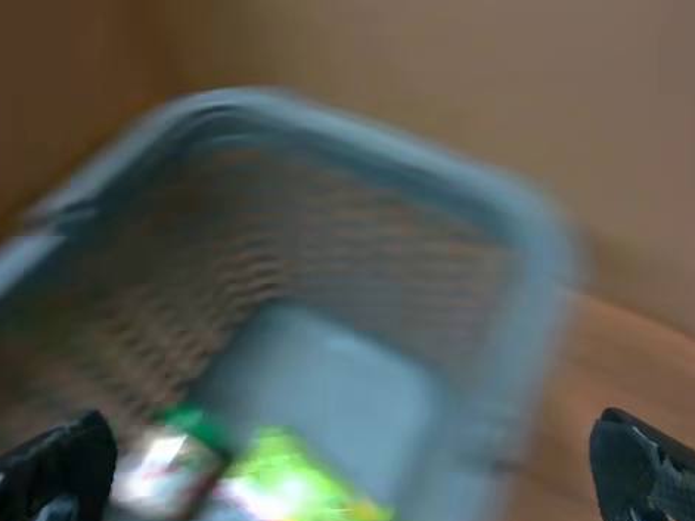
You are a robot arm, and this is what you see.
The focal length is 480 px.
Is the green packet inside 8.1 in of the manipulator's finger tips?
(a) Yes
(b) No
(b) No
